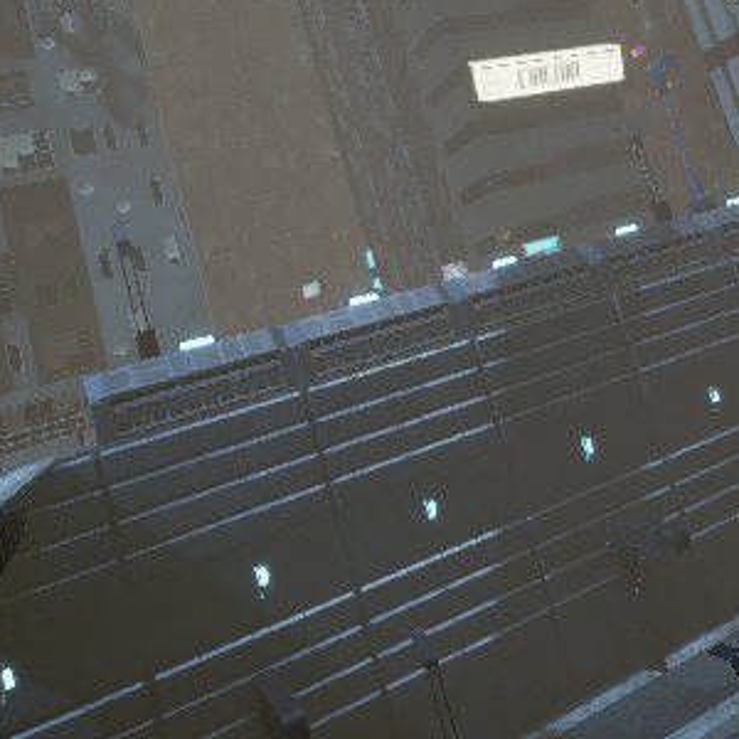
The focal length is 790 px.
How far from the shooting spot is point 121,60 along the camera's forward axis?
3725cm

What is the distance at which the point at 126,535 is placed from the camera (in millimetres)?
22821

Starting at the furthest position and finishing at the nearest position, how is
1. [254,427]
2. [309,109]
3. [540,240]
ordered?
[309,109]
[540,240]
[254,427]

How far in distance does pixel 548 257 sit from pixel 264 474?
42.4 feet

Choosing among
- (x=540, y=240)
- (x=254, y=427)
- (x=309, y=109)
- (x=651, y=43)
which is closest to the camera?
(x=254, y=427)

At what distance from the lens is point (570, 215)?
43448 millimetres

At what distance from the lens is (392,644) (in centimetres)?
2526

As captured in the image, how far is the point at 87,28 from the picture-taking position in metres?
36.8

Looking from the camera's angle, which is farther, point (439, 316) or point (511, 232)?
point (511, 232)

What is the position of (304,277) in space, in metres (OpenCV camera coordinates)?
(-5.33, -8.08, 65.37)

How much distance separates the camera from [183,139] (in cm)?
6284

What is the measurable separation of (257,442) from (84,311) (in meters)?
20.5

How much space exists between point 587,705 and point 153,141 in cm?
2966

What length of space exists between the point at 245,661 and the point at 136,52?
28.5 m

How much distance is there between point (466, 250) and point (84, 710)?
29.9 meters

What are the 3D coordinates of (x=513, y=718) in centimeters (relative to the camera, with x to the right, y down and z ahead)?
(451, 1033, 2636)

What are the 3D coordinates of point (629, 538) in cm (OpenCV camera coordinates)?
(841, 516, 2635)

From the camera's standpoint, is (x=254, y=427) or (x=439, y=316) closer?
(x=254, y=427)

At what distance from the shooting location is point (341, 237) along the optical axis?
7134 cm

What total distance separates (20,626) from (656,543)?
58.7 ft

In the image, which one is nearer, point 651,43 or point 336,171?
point 651,43

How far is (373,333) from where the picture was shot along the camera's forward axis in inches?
1021

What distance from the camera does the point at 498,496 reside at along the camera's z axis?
26.7 m
